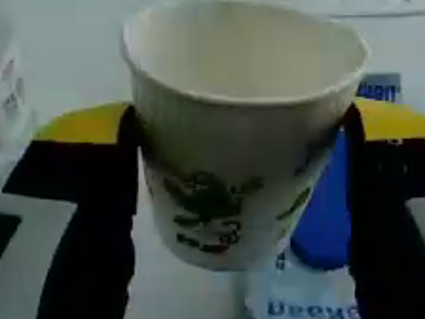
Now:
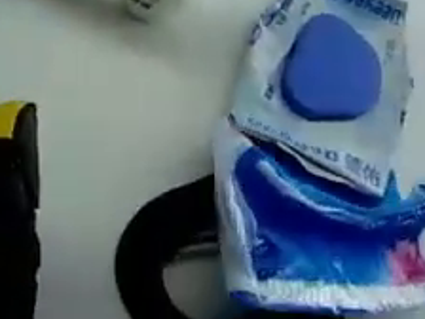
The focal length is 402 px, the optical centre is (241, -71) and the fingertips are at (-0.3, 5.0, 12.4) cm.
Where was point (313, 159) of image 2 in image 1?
out of view
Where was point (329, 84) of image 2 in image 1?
[341, 221]
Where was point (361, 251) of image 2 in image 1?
out of view
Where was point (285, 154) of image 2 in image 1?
out of view
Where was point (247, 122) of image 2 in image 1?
[268, 314]
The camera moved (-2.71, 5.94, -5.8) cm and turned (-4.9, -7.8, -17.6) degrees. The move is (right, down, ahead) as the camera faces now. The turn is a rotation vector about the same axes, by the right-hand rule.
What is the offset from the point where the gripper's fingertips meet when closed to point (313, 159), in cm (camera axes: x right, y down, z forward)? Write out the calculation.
Match in image 1: out of view, so can't triangulate
Estimated depth ≈ 18.6 cm
Right of the camera ≈ 3.8 cm
Down from the camera ≈ 12.3 cm
From the fingertips = (right, down, depth) − fingertips = (3.8, 12.3, 18.6) − (-0.3, 5.0, 12.4) = (4.1, 7.3, 6.2) cm
Between the fingers? no
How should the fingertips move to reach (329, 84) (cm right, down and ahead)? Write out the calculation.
Match in image 1: (341, 221)
Lens distortion: too large to triangulate
Estimated depth ≈ 25.5 cm
Right of the camera ≈ 6.0 cm
Down from the camera ≈ 10.6 cm
From the fingertips = (right, down, depth) − fingertips = (6.0, 10.6, 25.5) − (-0.3, 5.0, 12.4) = (6.3, 5.6, 13.1) cm
Between the fingers? no
